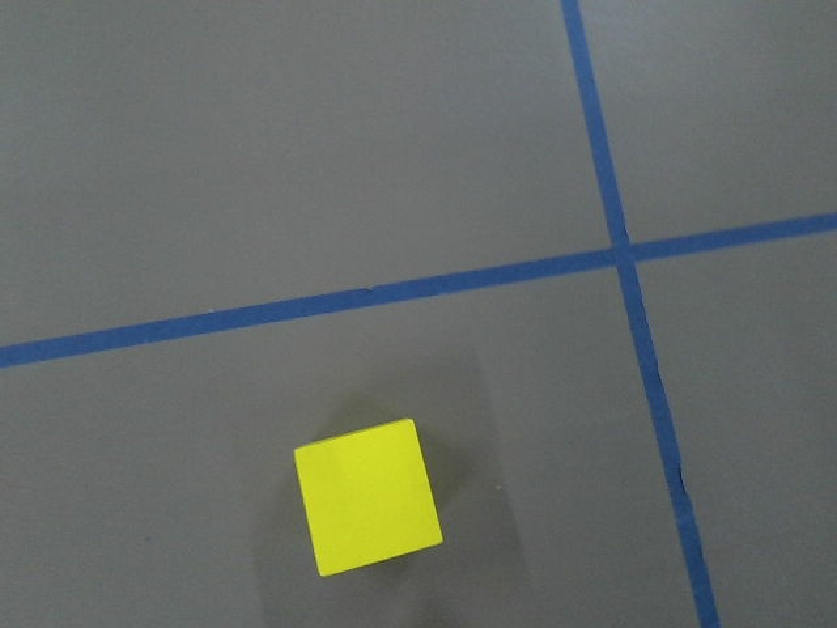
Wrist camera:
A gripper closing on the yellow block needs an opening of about 0.049 m.
